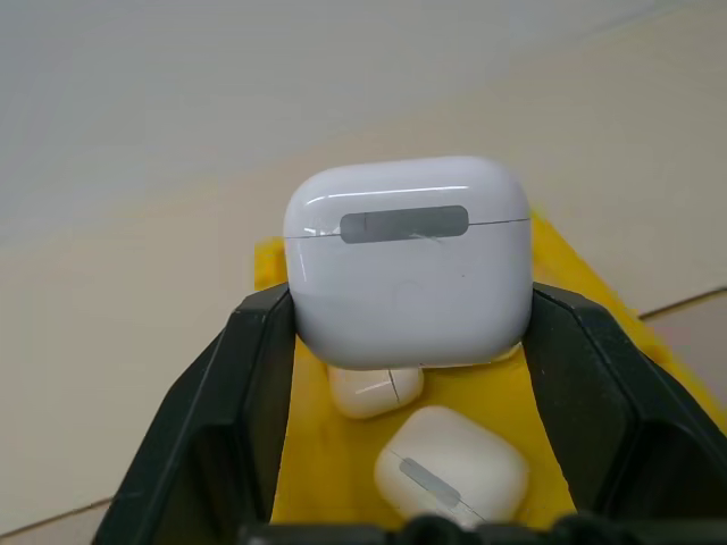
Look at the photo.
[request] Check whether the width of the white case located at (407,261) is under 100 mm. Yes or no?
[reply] yes
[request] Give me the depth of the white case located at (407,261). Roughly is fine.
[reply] 8 cm
